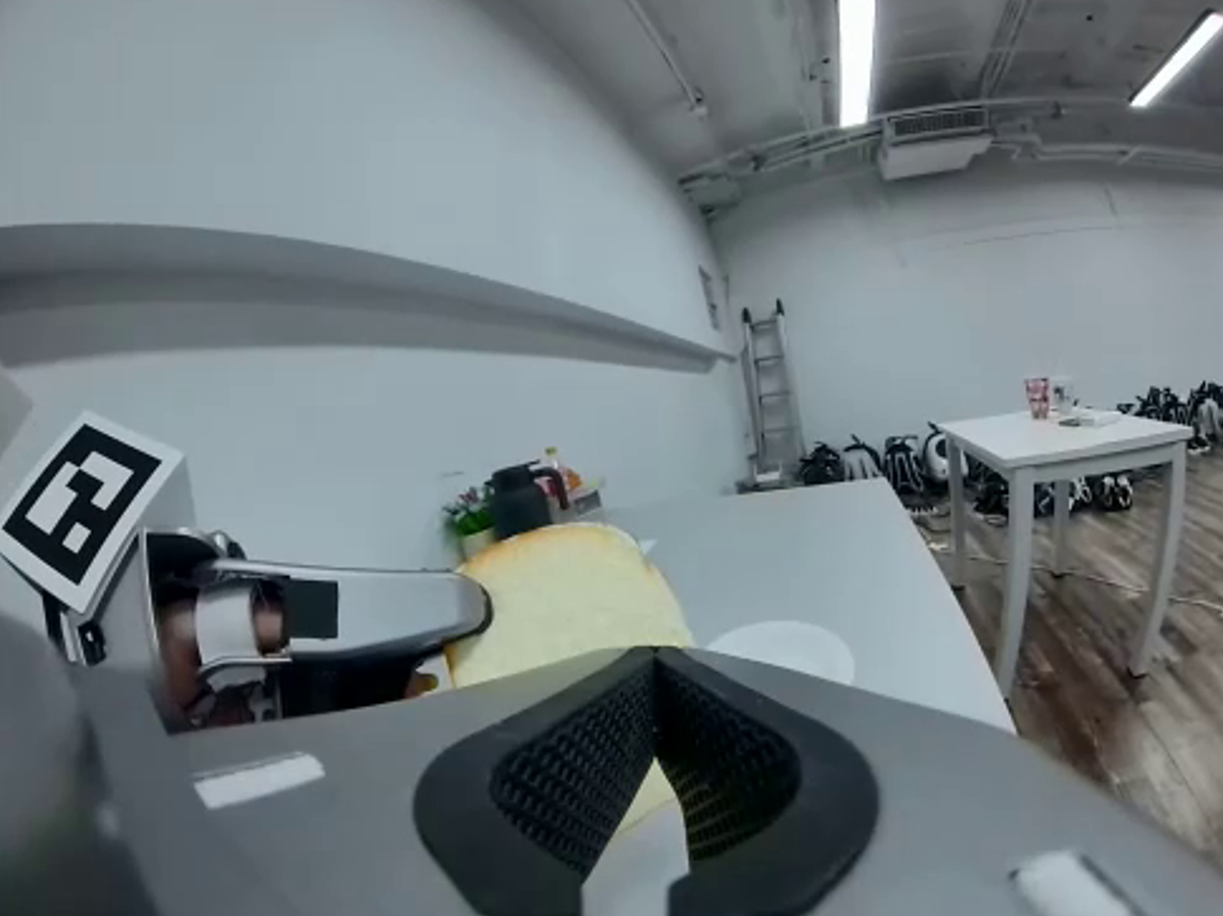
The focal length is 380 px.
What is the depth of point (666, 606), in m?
0.161
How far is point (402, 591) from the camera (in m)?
0.119
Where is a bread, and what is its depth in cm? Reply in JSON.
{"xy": [576, 589], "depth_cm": 15.8}
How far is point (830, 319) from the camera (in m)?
3.297
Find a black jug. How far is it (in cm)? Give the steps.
Pixel: (520, 508)
Edge pixels: (490, 507), (563, 488)
Size in pixels = √((563 − 490)² + (507 − 488)²) = 75 px
Actual size ≈ 17.6 cm
Distance = focal length × actual size / size in pixels = 380 × 17.6 / 75 = 89.2 cm
